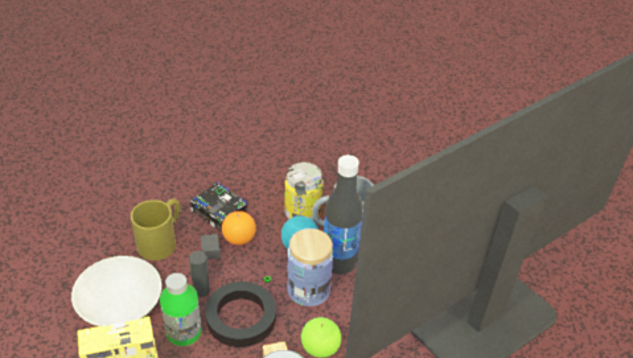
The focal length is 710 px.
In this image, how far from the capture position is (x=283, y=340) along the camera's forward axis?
3.658 feet

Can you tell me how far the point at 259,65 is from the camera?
167.8cm

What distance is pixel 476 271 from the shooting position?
1.050 m

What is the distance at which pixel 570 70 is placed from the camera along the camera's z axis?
1.699 m

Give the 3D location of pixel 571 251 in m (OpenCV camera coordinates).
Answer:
(0.446, 0.129, 1.281)

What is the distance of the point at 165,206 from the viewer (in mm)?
1215

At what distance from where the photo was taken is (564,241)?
129.9 centimetres

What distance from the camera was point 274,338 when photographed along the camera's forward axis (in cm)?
111.6

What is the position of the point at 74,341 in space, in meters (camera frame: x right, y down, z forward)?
(-0.384, 0.258, 1.093)

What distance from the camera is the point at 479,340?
44.15 inches

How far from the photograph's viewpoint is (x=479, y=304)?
3.612 feet

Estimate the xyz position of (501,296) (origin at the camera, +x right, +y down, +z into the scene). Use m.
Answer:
(0.280, 0.180, 1.098)
